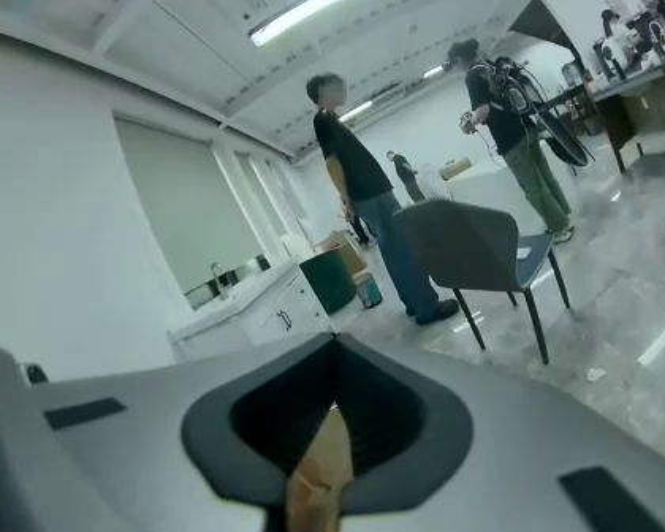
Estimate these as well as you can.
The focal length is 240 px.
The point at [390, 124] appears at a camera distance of 4.48 m.
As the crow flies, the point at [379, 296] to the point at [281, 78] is 2.85 m.
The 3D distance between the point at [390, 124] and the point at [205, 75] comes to 3.88 m.
